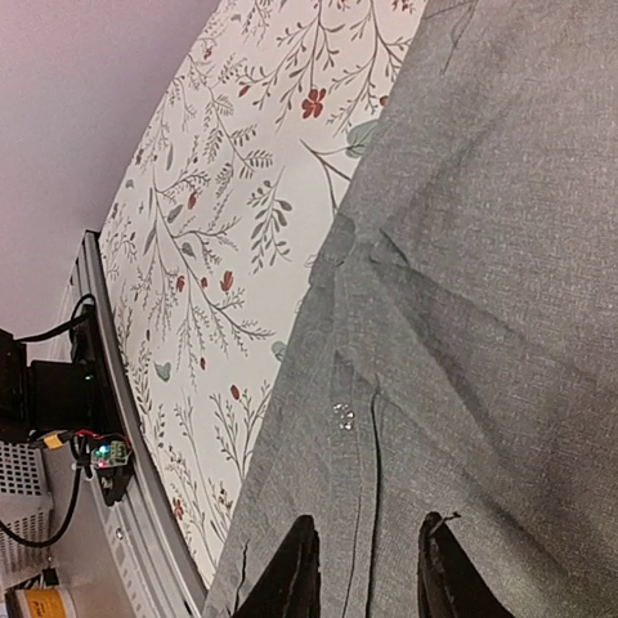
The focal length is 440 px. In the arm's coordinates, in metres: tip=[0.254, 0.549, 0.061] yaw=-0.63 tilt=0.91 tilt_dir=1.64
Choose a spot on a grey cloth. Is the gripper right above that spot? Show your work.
Grey cloth: pixel (529, 350)
Where the gripper would land: (473, 487)
Gap right in the image: about 0.022 m
Gap up in the image: about 0.045 m
Image right, in the arm's axes = (cos(yaw), sin(yaw)) = (cos(-0.63), sin(-0.63)) = (0.808, -0.589)
Image up, in the arm's axes = (-sin(yaw), cos(yaw)) = (0.589, 0.808)
Move = gap right * image right + gap up * image up = 0.022 * (0.808, -0.589) + 0.045 * (0.589, 0.808) = (0.044, 0.023) m
Target = tip + move = (0.254, 0.549) + (0.044, 0.023) = (0.298, 0.572) m
Length of the move = sqrt(0.044^2 + 0.023^2) = 0.050 m
Lined up (within 0.02 m)? 0.050 >= 0.02, so no
